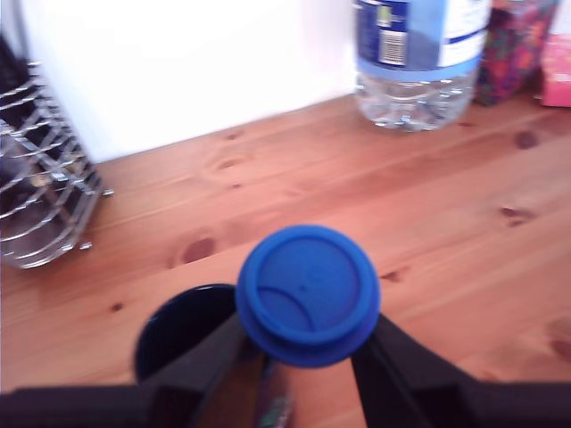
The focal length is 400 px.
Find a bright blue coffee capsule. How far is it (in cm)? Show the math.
Location: (309, 294)
Edge pixels: (257, 245), (359, 347)
Size in the image = sqrt((359 - 257)**2 + (347 - 245)**2) = 144 px
Physical size ~ 3.5 cm
Depth = focal length * physical size / size in the image = 400 * 3.5 / 144 = 9.7 cm
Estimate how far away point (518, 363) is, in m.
0.294
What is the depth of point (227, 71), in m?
0.533
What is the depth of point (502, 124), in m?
0.519
